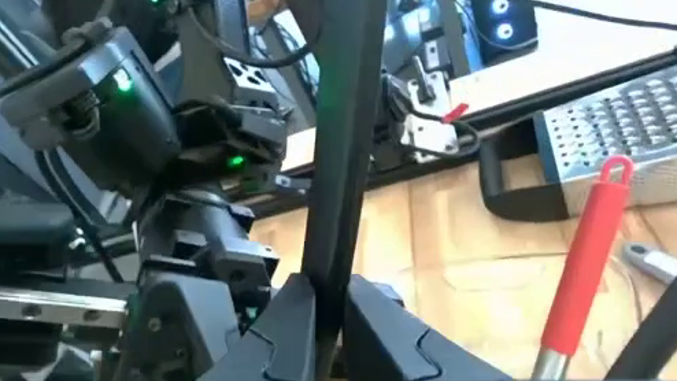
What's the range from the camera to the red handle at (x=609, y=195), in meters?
~0.278 meters
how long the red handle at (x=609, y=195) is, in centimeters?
~13.2 centimeters
